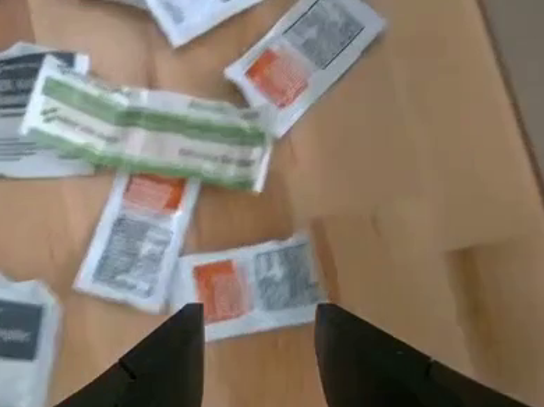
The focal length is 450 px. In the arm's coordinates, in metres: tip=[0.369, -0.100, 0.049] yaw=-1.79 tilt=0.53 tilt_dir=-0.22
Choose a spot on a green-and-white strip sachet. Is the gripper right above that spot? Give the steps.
Green-and-white strip sachet: pixel (163, 133)
Where the gripper would land: (253, 320)
Gap right in the picture ~ -0.033 m
Gap up in the picture ~ 0.069 m
Picture right, in the arm's axes = (cos(yaw), sin(yaw)) = (cos(-1.79), sin(-1.79)) = (-0.217, -0.976)
Picture up, in the arm's axes = (-sin(yaw), cos(yaw)) = (0.976, -0.217)
Move = gap right * picture right + gap up * picture up = -0.033 * (-0.217, -0.976) + 0.069 * (0.976, -0.217) = (0.075, 0.017) m
Target = tip + move = (0.369, -0.100) + (0.075, 0.017) = (0.444, -0.083) m
Distance to move = sqrt(0.075**2 + 0.017**2) = 0.077 m
Lined up (within 0.02 m)? 0.077 >= 0.02, so no
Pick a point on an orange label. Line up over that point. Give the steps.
Orange label: pixel (219, 282)
Where the gripper would land: (253, 320)
Gap right in the picture ~ -0.012 m
Gap up in the picture ~ 0.014 m
Picture right, in the arm's axes = (cos(yaw), sin(yaw)) = (cos(-1.79), sin(-1.79)) = (-0.217, -0.976)
Picture up, in the arm's axes = (-sin(yaw), cos(yaw)) = (0.976, -0.217)
Move = gap right * picture right + gap up * picture up = -0.012 * (-0.217, -0.976) + 0.014 * (0.976, -0.217) = (0.016, 0.009) m
Target = tip + move = (0.369, -0.100) + (0.016, 0.009) = (0.385, -0.091) m
Distance to move = sqrt(0.016**2 + 0.009**2) = 0.018 m
Lined up already (within 0.02 m)? 0.018 < 0.02, so yes
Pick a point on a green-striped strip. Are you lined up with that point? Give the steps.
Green-striped strip: pixel (201, 130)
Where the gripper would land: (253, 320)
Gap right in the picture ~ -0.020 m
Gap up in the picture ~ 0.069 m
Picture right, in the arm's axes = (cos(yaw), sin(yaw)) = (cos(-1.79), sin(-1.79)) = (-0.217, -0.976)
Picture up, in the arm's axes = (-sin(yaw), cos(yaw)) = (0.976, -0.217)
Move = gap right * picture right + gap up * picture up = -0.020 * (-0.217, -0.976) + 0.069 * (0.976, -0.217) = (0.072, 0.005) m
Target = tip + move = (0.369, -0.100) + (0.072, 0.005) = (0.441, -0.095) m
Distance to move = sqrt(0.072**2 + 0.005**2) = 0.072 m
Lined up (within 0.02 m)? 0.072 >= 0.02, so no
